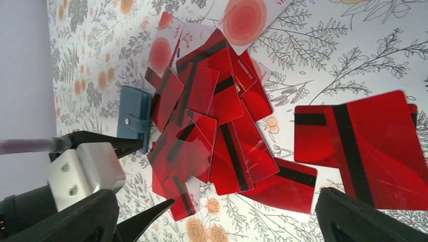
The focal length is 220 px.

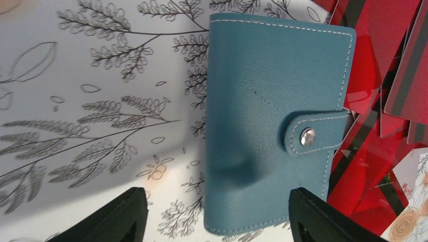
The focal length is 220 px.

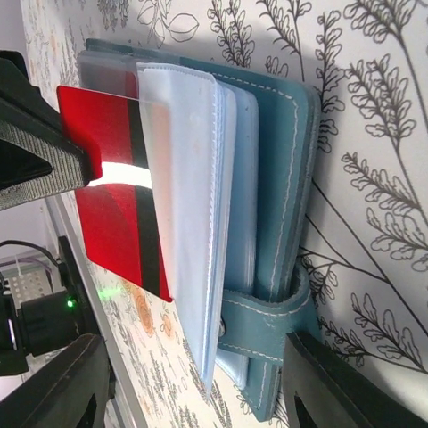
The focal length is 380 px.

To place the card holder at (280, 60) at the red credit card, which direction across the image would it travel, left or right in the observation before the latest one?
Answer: right
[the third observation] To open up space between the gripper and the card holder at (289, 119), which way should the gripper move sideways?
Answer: left
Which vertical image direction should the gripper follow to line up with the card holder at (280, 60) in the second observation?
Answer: up
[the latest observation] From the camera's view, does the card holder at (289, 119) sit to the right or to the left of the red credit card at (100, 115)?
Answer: right
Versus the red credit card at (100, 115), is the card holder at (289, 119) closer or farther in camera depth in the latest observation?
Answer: closer
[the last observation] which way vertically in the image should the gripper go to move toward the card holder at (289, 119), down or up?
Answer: up
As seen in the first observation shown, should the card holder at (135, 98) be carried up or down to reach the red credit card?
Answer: down
